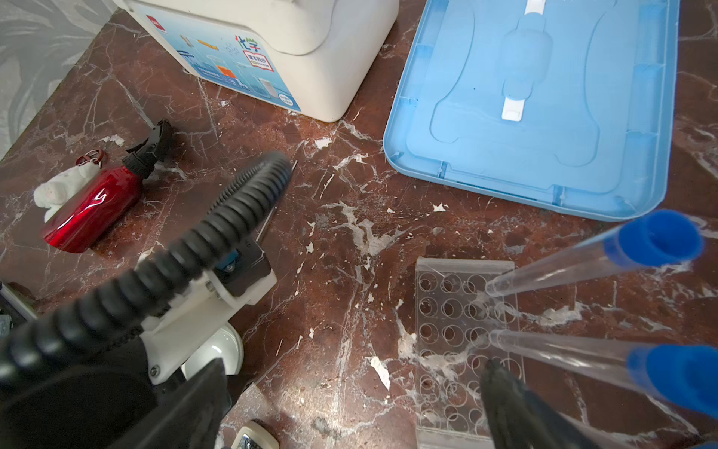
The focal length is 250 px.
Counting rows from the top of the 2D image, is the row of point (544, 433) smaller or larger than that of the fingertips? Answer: The row number is larger for point (544, 433).
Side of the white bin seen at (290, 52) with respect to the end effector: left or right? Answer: That's left.
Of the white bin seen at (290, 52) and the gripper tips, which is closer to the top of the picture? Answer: The white bin seen at (290, 52) is nearer the top of the picture than the gripper tips.
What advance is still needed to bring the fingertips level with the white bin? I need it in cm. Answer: The white bin is 19.2 cm ahead.
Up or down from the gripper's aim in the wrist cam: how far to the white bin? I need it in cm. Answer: 11.4 cm up.
